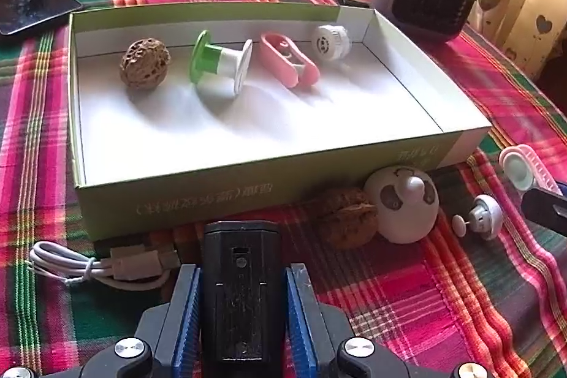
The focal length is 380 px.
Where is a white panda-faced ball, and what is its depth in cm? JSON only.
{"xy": [402, 203], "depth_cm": 17.2}
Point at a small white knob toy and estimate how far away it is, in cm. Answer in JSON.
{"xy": [482, 216], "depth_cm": 17.9}
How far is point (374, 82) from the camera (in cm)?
26.9
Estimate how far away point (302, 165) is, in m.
0.158
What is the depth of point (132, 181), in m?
0.130
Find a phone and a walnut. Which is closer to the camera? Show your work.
Phone: pixel (21, 4), depth ≈ 25.9 cm
Walnut: pixel (144, 60), depth ≈ 19.8 cm
Comparison: 19.8 < 25.9
Closer: walnut
